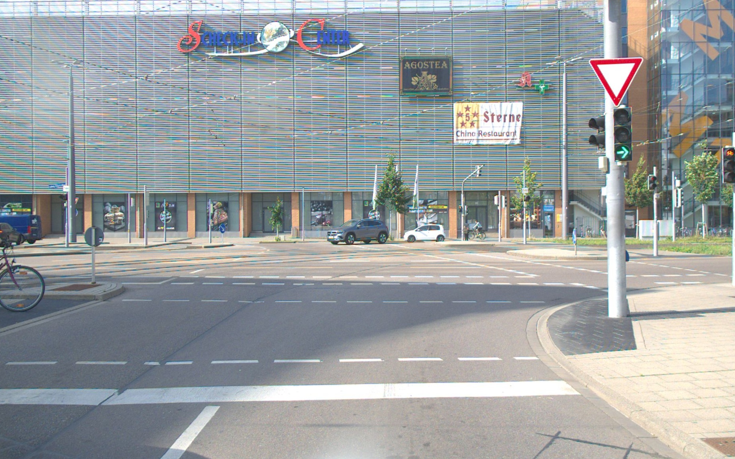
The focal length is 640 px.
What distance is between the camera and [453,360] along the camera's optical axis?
23.3 ft

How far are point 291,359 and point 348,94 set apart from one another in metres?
59.3

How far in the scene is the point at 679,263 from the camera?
2123cm

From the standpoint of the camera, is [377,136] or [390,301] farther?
[377,136]

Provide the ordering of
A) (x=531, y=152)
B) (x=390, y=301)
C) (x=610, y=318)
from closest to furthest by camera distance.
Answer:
1. (x=610, y=318)
2. (x=390, y=301)
3. (x=531, y=152)

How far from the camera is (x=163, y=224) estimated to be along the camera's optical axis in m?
66.2

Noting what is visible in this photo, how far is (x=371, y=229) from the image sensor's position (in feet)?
138

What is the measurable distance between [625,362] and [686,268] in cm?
1456

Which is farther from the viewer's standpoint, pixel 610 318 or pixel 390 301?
pixel 390 301

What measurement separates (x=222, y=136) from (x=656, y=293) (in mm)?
56769

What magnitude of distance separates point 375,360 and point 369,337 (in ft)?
4.75

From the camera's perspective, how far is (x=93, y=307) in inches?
427

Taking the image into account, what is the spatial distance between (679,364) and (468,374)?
2199mm

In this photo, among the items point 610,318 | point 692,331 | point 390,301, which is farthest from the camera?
point 390,301

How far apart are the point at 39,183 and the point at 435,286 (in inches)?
2468

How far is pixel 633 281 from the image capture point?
1594cm

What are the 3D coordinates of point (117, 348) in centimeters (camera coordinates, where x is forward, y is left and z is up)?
(760, 294, -134)

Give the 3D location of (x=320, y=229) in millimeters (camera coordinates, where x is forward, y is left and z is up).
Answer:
(65580, 4821, -18)

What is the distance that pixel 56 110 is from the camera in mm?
65715

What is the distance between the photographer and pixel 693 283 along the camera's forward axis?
50.3 ft

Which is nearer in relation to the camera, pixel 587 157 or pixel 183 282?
pixel 183 282

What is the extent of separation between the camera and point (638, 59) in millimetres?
10073

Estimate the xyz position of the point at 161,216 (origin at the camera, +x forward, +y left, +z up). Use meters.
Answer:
(66.20, 21.28, 1.25)
